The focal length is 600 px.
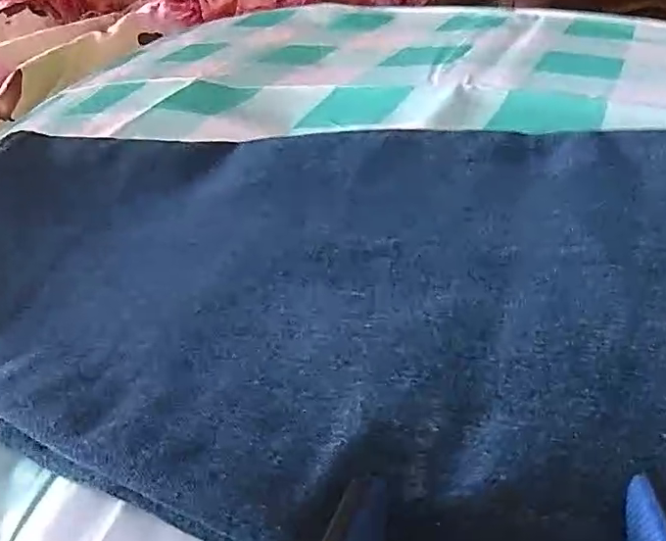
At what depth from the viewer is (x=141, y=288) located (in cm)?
21.1

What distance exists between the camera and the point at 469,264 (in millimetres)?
185

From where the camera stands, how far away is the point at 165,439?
0.489ft

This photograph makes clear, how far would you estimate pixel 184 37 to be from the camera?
23.59 inches

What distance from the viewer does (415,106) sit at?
0.334 meters

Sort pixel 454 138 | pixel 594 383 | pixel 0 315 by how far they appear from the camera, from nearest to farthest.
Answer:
1. pixel 594 383
2. pixel 0 315
3. pixel 454 138

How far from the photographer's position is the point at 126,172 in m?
0.289

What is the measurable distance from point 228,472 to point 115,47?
688 mm

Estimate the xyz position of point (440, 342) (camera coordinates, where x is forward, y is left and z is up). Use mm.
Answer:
(158, -28, -19)

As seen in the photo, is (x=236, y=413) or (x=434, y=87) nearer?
(x=236, y=413)

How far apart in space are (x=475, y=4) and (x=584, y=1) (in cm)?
21.6

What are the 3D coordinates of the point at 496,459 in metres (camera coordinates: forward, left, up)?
(0.125, -0.035, -0.042)

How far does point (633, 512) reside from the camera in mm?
96

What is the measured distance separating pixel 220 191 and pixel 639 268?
0.558 ft

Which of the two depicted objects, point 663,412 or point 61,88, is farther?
point 61,88

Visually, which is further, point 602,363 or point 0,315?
point 0,315

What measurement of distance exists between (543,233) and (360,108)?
7.15 inches

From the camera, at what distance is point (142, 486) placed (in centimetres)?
13.9

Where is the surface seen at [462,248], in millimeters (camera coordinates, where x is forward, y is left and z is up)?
(192, -42, 7)

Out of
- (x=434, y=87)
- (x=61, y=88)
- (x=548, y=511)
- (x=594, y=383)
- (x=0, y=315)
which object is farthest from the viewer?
(x=61, y=88)

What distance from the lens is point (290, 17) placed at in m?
0.603

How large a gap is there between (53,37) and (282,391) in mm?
839

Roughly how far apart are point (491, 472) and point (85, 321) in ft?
0.489
